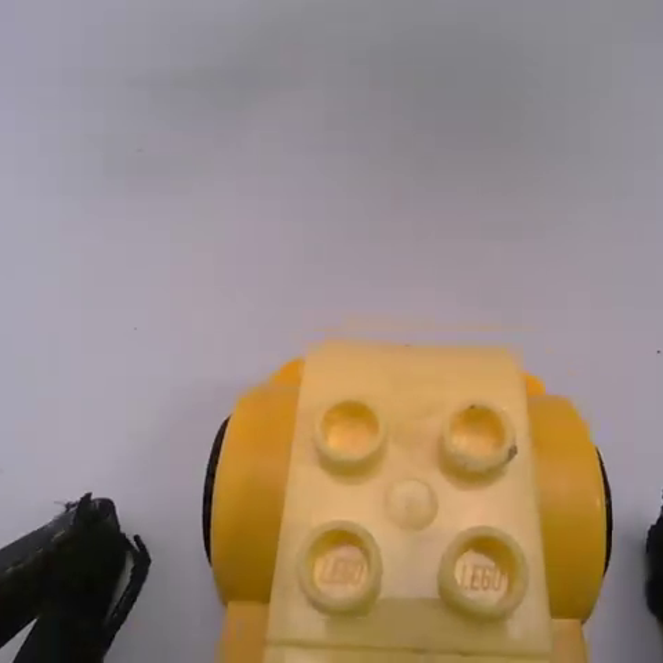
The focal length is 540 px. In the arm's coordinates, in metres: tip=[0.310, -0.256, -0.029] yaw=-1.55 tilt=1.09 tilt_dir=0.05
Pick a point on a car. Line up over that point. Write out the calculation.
Car: pixel (410, 504)
Where the gripper would land: (383, 532)
Offset right in the picture: about 0.006 m
Offset up in the picture: about -0.005 m, after correcting for the viewing angle (in raw pixels, the point is above the landing spot)
Picture right, in the arm's axes = (cos(yaw), sin(yaw)) = (cos(-1.55), sin(-1.55)) = (0.021, -1.000)
Picture up, in the arm's axes = (-sin(yaw), cos(yaw)) = (1.000, 0.021)
Move = offset right * picture right + offset up * picture up = 0.006 * (0.021, -1.000) + (-0.005) * (1.000, 0.021) = (-0.005, -0.006) m
Goal = tip + move = (0.310, -0.256) + (-0.005, -0.006) = (0.305, -0.262) m
Distance to move = sqrt((-0.005)^2 + (-0.006)^2) = 0.008 m
Lined up to begin with (within 0.02 m)? 0.008 < 0.02, so yes
